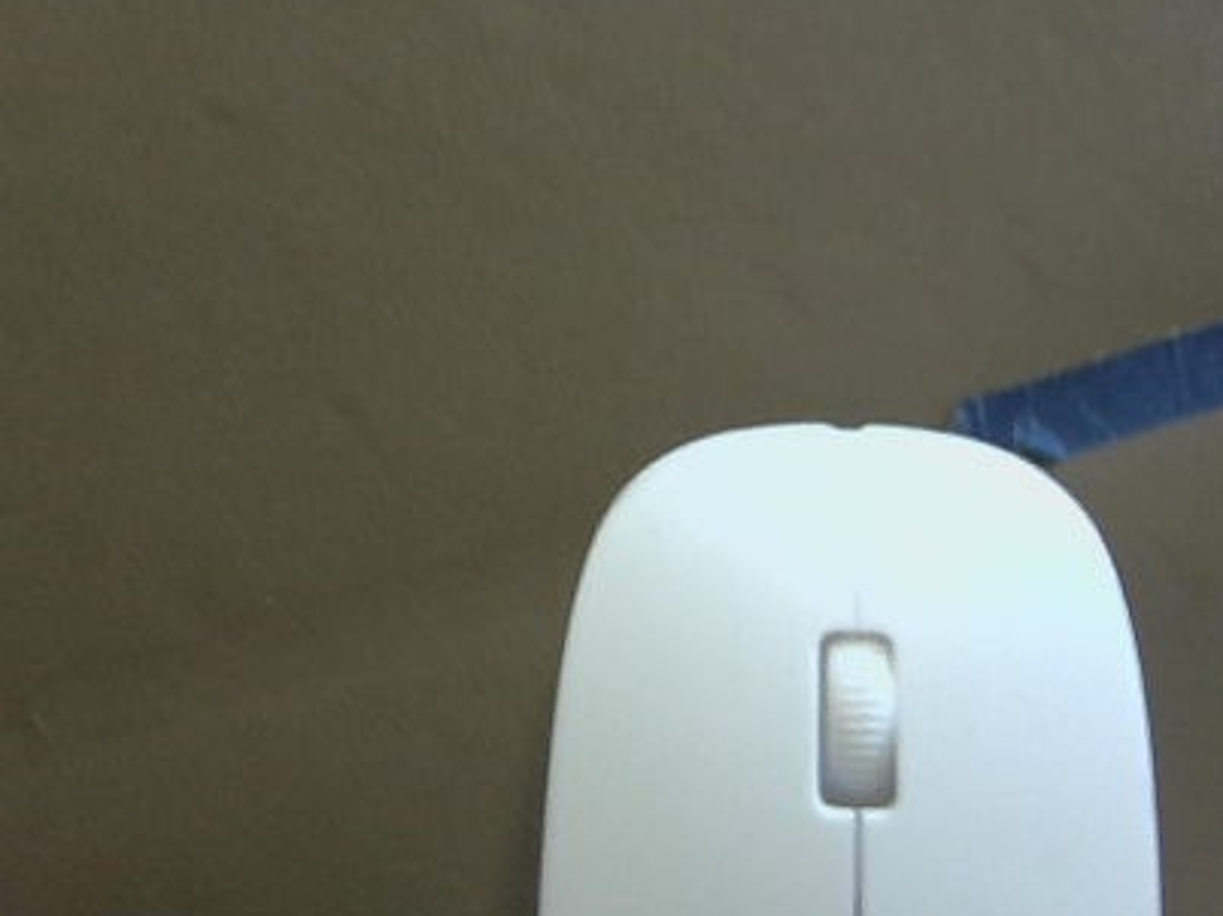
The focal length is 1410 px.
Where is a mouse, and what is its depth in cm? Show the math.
Position in the image: (854, 835)
Edge pixels: (550, 750), (1148, 750)
Span in the image = 1148 - 550 = 598 px
Real span ≈ 5.6 cm
Depth = focal length × real span / span in the image = 1410 × 5.6 / 598 = 13.2 cm
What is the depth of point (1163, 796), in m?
0.168
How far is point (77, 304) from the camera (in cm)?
16.5
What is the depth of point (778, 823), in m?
0.131
